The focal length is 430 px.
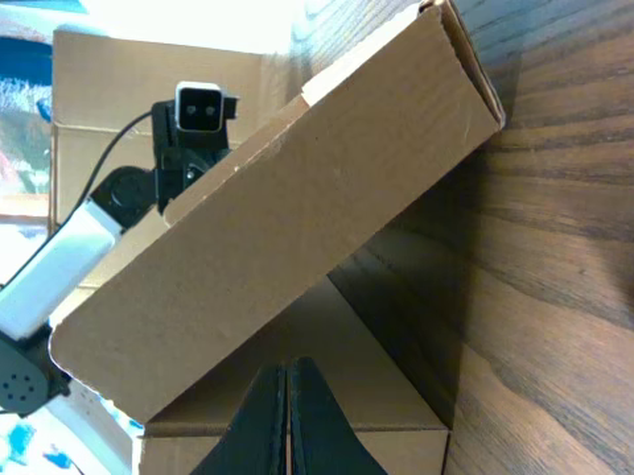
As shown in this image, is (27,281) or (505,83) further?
(27,281)

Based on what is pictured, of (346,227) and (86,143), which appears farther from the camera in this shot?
(86,143)

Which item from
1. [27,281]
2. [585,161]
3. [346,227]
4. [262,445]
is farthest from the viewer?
[27,281]

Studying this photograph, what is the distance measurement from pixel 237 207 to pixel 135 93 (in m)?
1.018

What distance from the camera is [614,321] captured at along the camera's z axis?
0.087 m

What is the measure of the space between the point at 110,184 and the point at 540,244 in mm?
454

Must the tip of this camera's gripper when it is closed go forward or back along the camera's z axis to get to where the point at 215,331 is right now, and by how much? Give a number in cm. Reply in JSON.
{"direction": "forward", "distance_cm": 2.0}

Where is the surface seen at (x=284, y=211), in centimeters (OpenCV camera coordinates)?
(-0.8, -0.7, 10.9)

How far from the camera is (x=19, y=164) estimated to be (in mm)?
961

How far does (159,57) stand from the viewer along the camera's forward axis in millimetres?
970

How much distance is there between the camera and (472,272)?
0.442 ft

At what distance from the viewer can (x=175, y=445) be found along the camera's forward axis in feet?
0.397

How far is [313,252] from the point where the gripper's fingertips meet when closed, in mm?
37

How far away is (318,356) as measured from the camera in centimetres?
17.9

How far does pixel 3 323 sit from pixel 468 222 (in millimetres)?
531

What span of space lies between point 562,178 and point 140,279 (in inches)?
4.05

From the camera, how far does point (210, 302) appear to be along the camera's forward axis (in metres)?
0.111

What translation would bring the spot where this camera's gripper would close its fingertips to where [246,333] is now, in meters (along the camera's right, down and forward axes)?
(-0.013, -0.008, 0.023)

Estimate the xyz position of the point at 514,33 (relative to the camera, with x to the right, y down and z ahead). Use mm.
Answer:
(54, -56, 120)

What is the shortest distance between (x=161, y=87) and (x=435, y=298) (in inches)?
39.35

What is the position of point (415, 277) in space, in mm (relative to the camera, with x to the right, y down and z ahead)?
(38, 16, 173)

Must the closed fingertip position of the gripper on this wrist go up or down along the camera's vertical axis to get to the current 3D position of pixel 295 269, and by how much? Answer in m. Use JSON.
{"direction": "up", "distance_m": 0.026}

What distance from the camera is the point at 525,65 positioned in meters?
0.115

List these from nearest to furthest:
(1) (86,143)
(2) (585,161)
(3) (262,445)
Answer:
(3) (262,445) < (2) (585,161) < (1) (86,143)

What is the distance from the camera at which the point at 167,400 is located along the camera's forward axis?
11.7cm

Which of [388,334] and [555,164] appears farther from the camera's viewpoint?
[388,334]

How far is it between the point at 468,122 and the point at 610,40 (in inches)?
1.31
